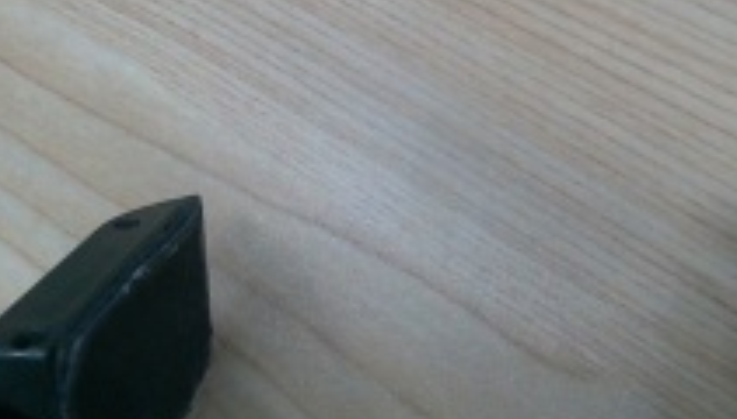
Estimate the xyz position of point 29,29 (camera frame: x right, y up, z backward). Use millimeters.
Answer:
(-58, 31, -135)

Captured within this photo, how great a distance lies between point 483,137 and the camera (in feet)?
0.390

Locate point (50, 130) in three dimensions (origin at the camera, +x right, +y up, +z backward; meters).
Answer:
(-0.050, 0.013, -0.124)

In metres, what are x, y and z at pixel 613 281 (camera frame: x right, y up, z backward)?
(0.035, -0.010, -0.106)

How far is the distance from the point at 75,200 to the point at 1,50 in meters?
0.035

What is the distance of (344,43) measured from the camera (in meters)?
0.130

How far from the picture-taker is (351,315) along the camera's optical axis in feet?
0.348

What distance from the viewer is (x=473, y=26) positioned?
130mm

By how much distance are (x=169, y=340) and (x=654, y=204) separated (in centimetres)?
7.3

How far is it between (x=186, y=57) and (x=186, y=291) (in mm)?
59

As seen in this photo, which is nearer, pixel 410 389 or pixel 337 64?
pixel 410 389

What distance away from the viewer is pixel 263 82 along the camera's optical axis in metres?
0.126

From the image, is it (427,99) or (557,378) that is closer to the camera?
(557,378)

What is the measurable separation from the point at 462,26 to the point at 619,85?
28mm

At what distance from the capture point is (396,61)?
12.7cm

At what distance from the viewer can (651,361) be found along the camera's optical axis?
100mm

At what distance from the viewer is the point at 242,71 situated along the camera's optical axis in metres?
0.128

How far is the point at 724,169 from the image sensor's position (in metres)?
0.114

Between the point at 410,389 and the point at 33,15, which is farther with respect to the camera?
the point at 33,15

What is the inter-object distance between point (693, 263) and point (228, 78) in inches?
3.09
